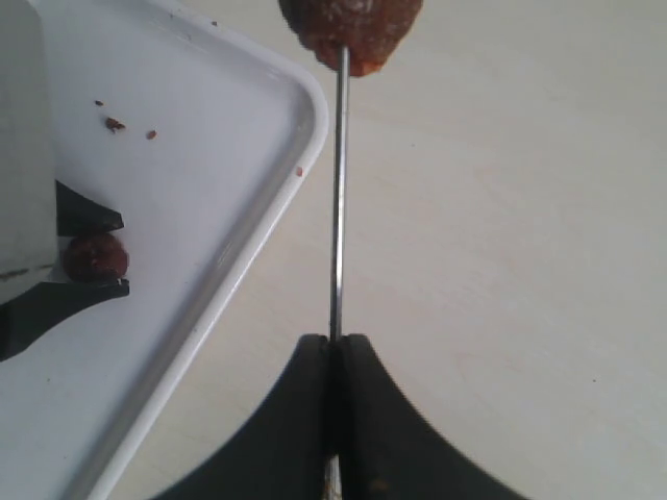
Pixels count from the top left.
From where the camera sits, does point (104, 201) lie nearer than point (364, 405)? Yes or no? Answer: no
Depth reading at point (590, 106) (mm)? Answer: approx. 223 millimeters
Checking: how far is point (662, 213) from my camera right now (mm)? Answer: approx. 212 millimeters
From the viewpoint of this shot, is point (389, 348) under 130 millimeters away? Yes or no? Answer: no
Camera distance of point (613, 304) (mm)? Answer: approx. 207 millimeters
Measure the straight-line distance from point (590, 106) to point (613, 304). Give it in mm. Answer: approx. 84 millimeters
I'm wondering how far point (104, 201) is from point (364, 405). Give it in mm. Answer: approx. 190 millimeters
what is distance between point (389, 348) and point (662, 213)
Give it in mm. Answer: approx. 124 millimeters
